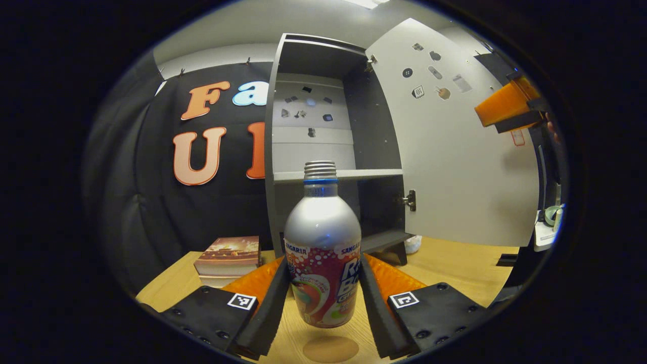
Straight-line distance, the silver bottle at x=322, y=253 to the book at x=227, y=255 (cm)?
Answer:
They're about 37.5 cm apart.
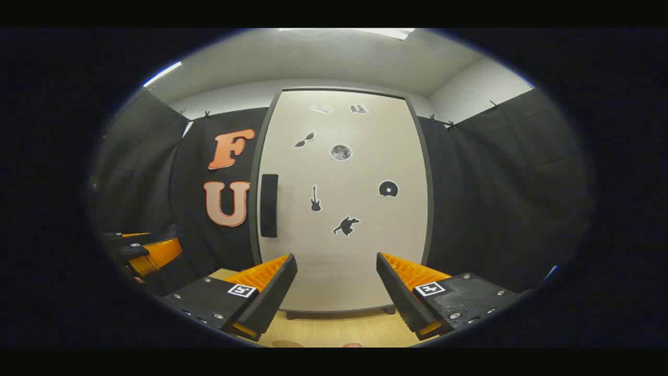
Straight-line distance, the black vertical handle at x=269, y=206 to point x=330, y=204 (cm)?
Answer:
They're about 10.6 cm apart.
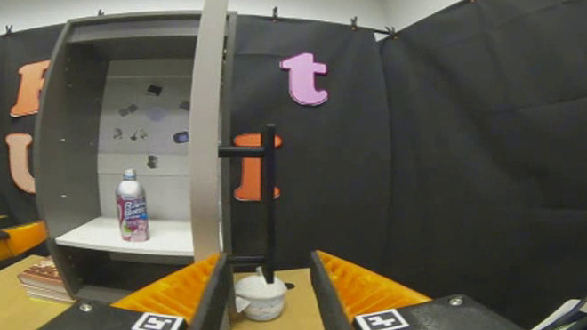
Straight-line distance, point x=277, y=228 to point x=387, y=219 (cm)?
Answer:
They're about 51.1 cm apart.
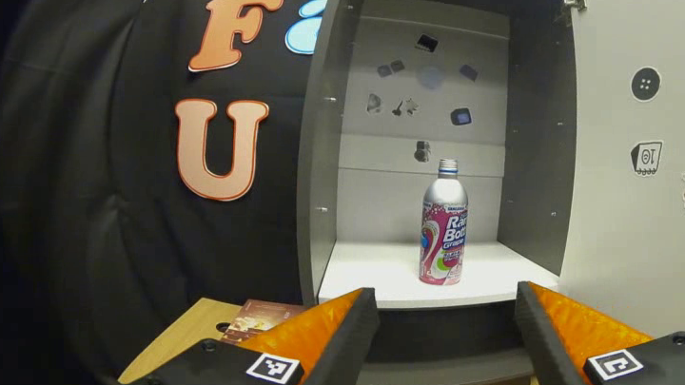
Straight-line distance, point x=342, y=336 to point x=267, y=202 (cm)?
Answer:
They're about 70.6 cm apart.
